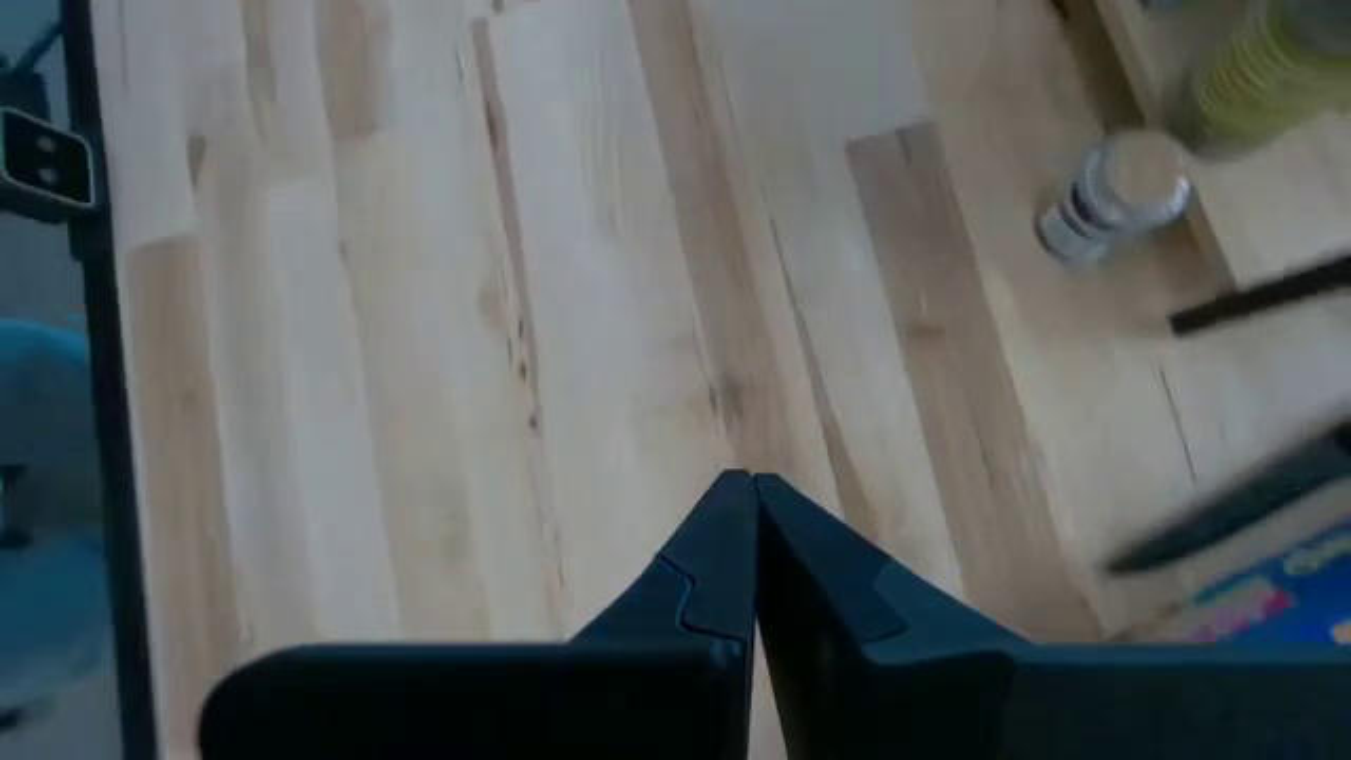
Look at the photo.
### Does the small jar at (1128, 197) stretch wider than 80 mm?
no

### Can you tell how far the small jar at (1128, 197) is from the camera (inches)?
10.0 in

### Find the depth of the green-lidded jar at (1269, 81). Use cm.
21.7 cm

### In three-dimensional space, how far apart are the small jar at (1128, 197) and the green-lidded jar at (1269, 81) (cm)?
5.1 cm

